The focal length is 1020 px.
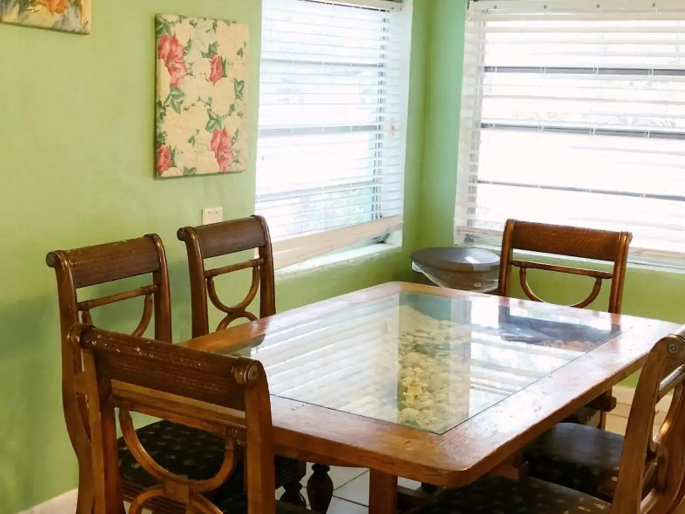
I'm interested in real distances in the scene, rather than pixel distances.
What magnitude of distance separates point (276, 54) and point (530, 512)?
2.24m

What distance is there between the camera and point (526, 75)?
4.79 m

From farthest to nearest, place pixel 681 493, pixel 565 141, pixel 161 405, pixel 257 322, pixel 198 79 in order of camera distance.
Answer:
pixel 565 141 → pixel 198 79 → pixel 257 322 → pixel 681 493 → pixel 161 405

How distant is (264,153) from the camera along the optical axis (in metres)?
4.01

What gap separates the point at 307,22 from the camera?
4.17 m

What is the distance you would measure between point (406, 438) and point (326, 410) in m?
0.21

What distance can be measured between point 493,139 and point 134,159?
85.0 inches

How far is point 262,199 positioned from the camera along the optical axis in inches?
158

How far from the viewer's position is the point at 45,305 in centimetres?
304

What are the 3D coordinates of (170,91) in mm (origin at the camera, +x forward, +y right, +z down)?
(3359, -577, -553)

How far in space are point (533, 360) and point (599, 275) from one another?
991mm

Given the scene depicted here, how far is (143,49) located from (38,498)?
57.5 inches

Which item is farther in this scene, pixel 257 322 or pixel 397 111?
pixel 397 111

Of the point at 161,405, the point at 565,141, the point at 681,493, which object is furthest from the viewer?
the point at 565,141

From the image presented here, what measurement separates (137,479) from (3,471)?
743 mm

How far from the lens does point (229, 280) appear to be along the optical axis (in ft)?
12.4

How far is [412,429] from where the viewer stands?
2.08 meters

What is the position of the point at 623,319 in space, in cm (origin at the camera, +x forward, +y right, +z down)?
(311, 83, 18)

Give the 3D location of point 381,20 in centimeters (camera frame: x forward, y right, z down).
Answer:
(470, 18, -110)

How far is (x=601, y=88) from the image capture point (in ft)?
15.2

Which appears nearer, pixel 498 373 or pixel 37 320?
pixel 498 373

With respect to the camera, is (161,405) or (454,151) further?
(454,151)

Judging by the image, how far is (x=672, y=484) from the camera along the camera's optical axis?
2267 mm
